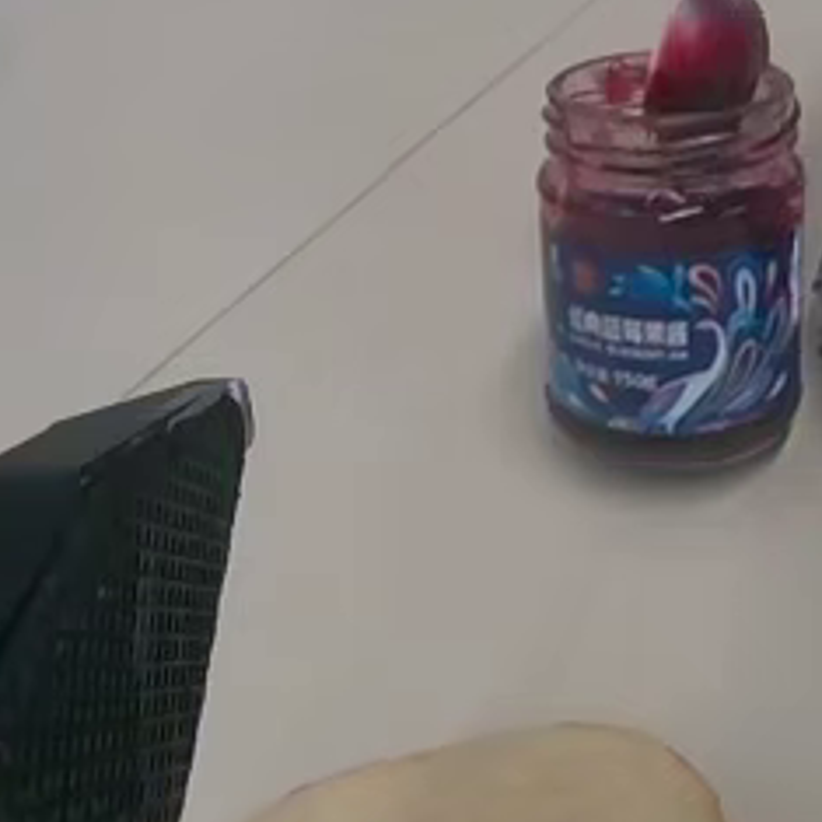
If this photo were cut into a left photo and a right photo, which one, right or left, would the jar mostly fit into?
right
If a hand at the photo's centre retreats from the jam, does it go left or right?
left
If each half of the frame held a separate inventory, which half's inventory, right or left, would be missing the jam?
left
